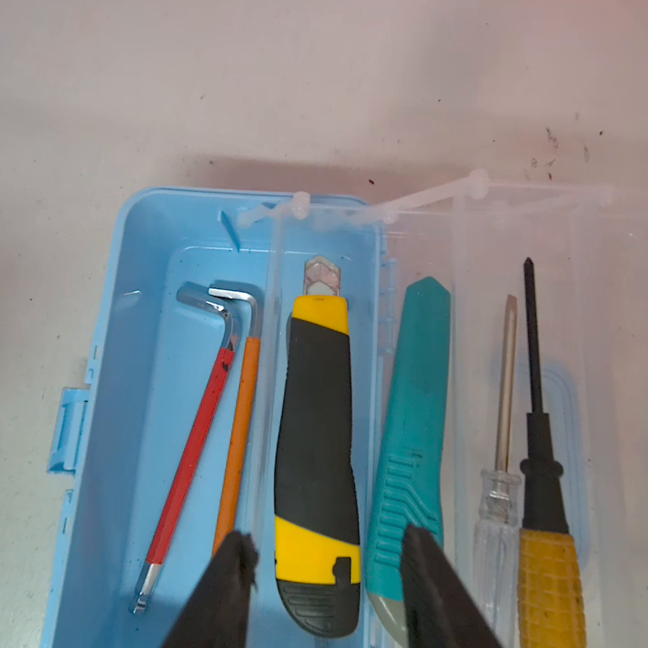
Is the yellow-black utility knife at pixel (317, 452) skinnier than 6 cm?
a. No b. Yes
Answer:
b. Yes
Is the yellow-black utility knife at pixel (317, 452) to the left or right of the light-blue tool kit box at pixel (149, 380) in the image?
a. right b. left
Answer:
a. right
which direction does the teal knife at pixel (409, 423) need to be dragged to reach the light-blue tool kit box at pixel (149, 380), right or left?
a. left b. right
Answer:
a. left
